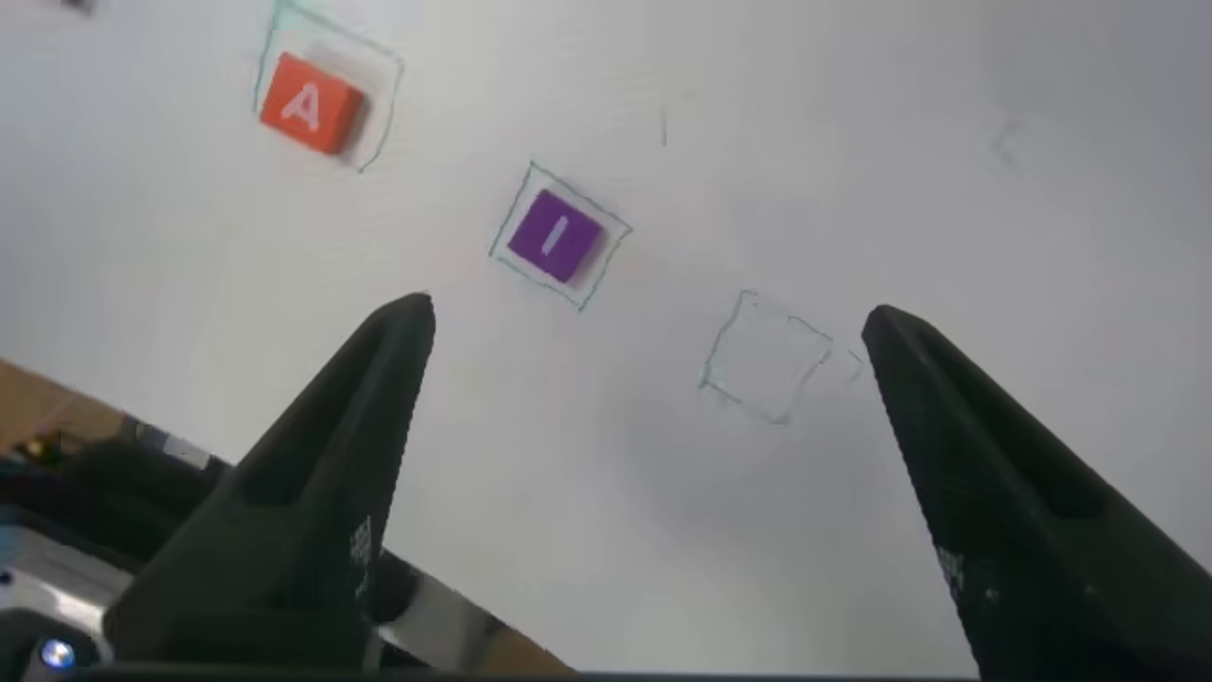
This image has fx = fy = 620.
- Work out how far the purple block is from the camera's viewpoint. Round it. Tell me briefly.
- The depth is 26 centimetres.
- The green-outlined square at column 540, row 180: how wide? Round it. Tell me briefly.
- I'd put it at 5 centimetres.
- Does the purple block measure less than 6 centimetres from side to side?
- yes
